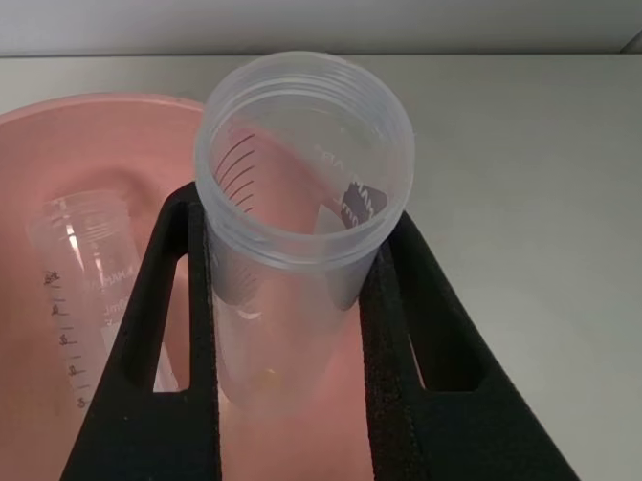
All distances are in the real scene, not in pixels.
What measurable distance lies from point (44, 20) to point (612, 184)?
9.21 inches

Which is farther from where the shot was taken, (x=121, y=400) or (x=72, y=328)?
(x=72, y=328)

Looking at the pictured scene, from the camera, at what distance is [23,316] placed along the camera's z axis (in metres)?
0.190

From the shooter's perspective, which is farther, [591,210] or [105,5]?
[591,210]

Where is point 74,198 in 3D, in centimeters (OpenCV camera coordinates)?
(-7.6, -1.3, 18.1)

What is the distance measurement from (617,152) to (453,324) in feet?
0.694

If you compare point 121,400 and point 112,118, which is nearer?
point 121,400

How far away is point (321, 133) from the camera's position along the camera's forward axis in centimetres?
11.9

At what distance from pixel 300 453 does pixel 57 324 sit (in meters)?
0.083

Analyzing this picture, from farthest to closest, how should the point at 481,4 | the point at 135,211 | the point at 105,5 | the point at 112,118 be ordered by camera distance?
the point at 481,4
the point at 105,5
the point at 135,211
the point at 112,118

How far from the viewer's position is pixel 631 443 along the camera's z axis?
0.772 ft

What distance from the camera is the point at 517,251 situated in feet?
0.825

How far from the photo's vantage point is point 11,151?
6.32 inches

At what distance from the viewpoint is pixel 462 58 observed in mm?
276

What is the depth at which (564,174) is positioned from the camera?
0.265m

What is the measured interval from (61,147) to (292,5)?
110 millimetres

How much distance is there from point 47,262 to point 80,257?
0.010m

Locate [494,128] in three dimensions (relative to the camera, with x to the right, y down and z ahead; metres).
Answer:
(0.070, -0.047, 0.267)

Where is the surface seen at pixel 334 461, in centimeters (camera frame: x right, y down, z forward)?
(0.3, 5.9, 16.8)

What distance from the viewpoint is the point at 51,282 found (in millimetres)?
179

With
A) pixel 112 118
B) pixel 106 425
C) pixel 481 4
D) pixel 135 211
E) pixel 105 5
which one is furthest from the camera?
pixel 481 4

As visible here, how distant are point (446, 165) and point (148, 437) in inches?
8.10

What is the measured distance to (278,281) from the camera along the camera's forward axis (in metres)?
0.107
